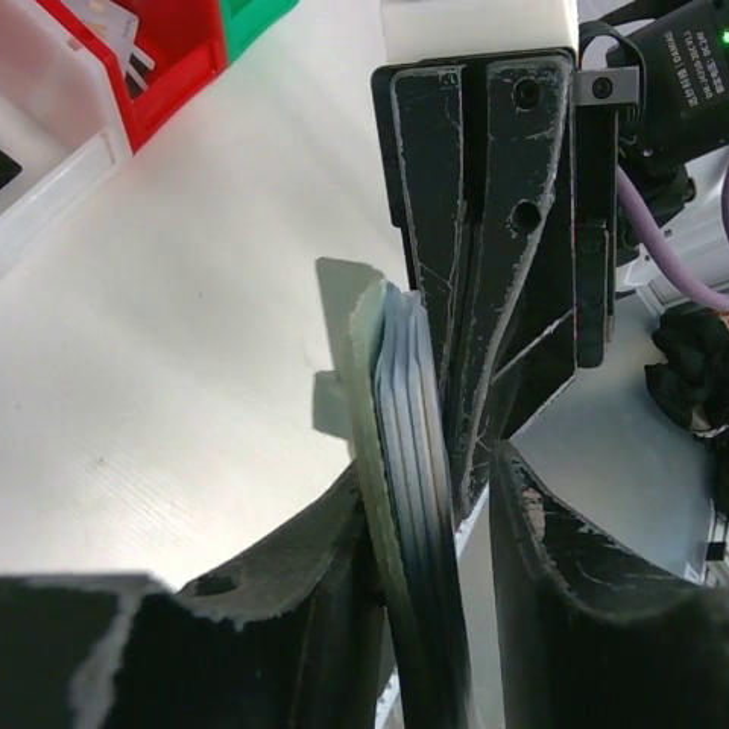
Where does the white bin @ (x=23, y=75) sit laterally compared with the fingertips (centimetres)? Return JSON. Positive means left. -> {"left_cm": 24.7}
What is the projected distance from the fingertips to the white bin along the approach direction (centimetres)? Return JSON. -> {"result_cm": 29.8}
